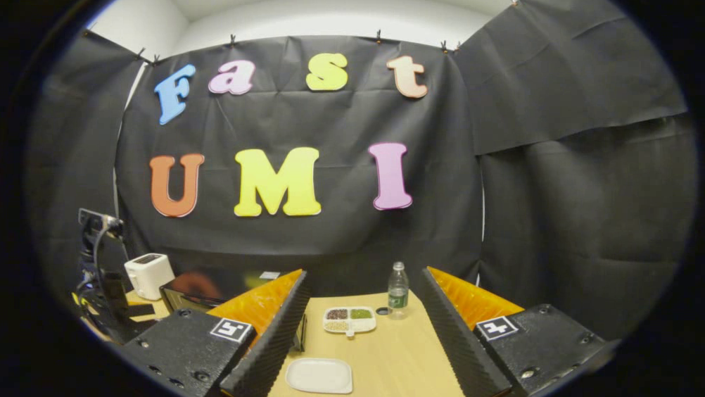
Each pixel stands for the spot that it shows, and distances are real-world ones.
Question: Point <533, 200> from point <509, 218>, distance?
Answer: 15.3 centimetres

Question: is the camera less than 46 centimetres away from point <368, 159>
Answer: No

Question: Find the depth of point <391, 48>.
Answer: 93.9 centimetres

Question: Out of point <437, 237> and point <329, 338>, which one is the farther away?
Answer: Point <437, 237>

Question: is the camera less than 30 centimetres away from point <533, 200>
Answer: No

